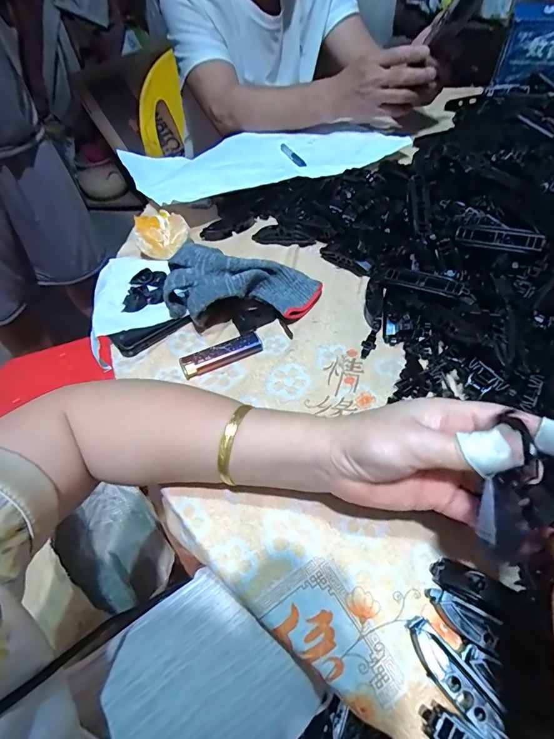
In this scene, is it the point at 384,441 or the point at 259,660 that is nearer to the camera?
the point at 384,441

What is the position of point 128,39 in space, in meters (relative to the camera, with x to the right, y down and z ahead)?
(-0.824, -1.829, 2.227)

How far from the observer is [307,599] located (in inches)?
10.12

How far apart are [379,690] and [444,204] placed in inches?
16.76

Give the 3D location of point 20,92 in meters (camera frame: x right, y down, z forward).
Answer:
(-0.467, -0.506, 0.733)

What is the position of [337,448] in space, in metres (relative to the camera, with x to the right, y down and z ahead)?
(0.036, 0.046, 0.234)

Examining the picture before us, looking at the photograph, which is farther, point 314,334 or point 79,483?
point 314,334

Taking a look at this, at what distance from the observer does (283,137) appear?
749 mm

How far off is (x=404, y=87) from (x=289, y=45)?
17.42 inches

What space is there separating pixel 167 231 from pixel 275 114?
45.5 cm

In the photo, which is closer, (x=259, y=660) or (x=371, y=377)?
(x=259, y=660)

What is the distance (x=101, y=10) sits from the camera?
209.1 centimetres

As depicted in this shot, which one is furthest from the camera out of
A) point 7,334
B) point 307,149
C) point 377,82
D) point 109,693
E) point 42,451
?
point 7,334

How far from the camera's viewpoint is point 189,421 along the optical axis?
28.0cm

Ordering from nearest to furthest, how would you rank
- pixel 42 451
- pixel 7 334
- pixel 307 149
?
pixel 42 451
pixel 307 149
pixel 7 334

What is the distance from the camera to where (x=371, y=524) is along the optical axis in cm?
28.6

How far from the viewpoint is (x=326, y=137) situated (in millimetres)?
736

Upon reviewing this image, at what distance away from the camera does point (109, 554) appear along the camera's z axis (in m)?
0.676

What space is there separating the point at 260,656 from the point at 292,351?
0.803 feet

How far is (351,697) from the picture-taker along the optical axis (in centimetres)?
22.6

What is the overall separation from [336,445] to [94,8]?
111.50 inches

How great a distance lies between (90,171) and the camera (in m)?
2.400

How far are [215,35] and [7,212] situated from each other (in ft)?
1.940
